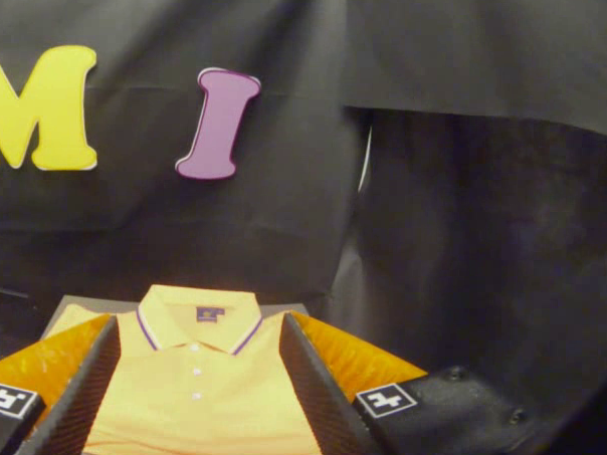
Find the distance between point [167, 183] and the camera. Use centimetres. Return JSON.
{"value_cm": 67.5}

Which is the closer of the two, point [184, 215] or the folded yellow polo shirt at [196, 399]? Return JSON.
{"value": "folded yellow polo shirt at [196, 399]"}

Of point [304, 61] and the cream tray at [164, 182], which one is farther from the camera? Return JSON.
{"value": null}

